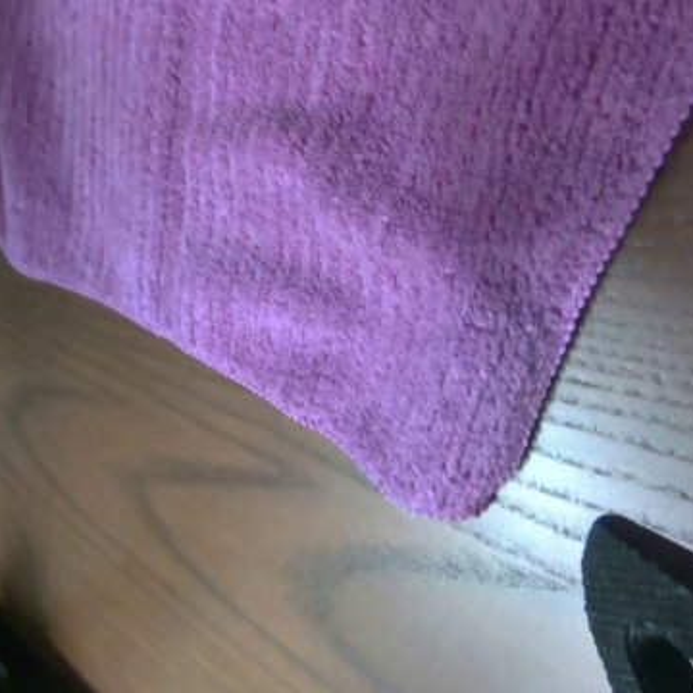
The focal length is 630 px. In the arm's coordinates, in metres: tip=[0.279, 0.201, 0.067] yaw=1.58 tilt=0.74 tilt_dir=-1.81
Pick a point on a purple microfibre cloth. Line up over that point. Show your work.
Purple microfibre cloth: at (332, 181)
Where the gripper would land: (482, 426)
Error right in the picture ≈ -0.046 m
Error up in the picture ≈ 0.057 m
Picture right, in the arm's axes = (cos(yaw), sin(yaw)) = (cos(1.58), sin(1.58)) = (-0.009, 1.000)
Picture up, in the arm's axes = (-sin(yaw), cos(yaw)) = (-1.000, -0.009)
Move = error right × picture right + error up × picture up = -0.046 × (-0.009, 1.000) + 0.057 × (-1.000, -0.009) = (-0.057, -0.047) m
Goal = tip + move = (0.279, 0.201) + (-0.057, -0.047) = (0.222, 0.154) m
Distance to move = √((-0.057)² + (-0.047)²) = 0.074 m
Already lined up (within 0.02 m)? 0.074 ≥ 0.02, so no
